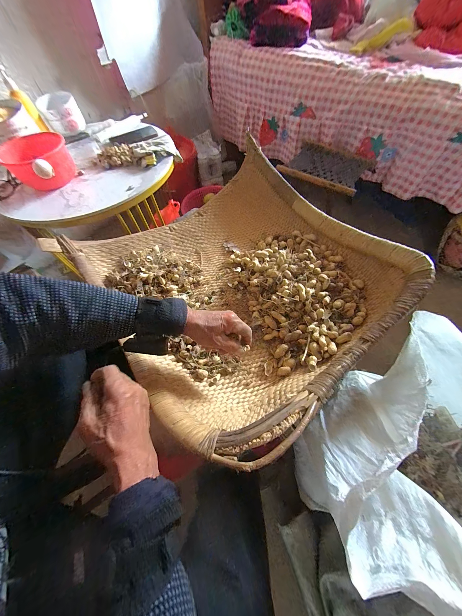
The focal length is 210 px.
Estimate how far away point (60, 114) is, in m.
0.716
